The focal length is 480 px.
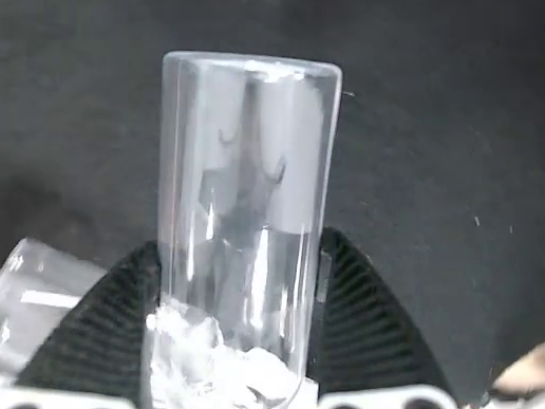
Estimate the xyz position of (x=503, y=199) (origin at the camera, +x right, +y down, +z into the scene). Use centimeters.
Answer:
(9.0, -0.2, 19.1)

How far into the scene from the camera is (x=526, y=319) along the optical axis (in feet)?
0.747

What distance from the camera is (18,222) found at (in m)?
0.190

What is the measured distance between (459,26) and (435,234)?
0.083m

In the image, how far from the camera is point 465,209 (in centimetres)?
19.3

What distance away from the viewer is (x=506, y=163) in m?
0.183

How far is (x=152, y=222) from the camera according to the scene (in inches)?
7.56

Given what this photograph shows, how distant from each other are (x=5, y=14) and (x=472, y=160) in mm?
168

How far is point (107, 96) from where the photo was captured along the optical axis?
0.536ft

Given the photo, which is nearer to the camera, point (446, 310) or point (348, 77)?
point (348, 77)

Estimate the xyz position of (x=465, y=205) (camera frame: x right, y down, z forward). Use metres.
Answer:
(0.076, 0.000, 0.192)

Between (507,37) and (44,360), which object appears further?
(507,37)

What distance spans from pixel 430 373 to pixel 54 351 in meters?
0.069

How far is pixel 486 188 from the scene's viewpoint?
0.618 ft

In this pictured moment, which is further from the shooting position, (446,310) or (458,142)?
(446,310)

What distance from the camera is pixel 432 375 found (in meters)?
0.087

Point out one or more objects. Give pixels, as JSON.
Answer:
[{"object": "clear bottle", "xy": [247, 150]}]

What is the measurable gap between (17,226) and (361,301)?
14.8 centimetres
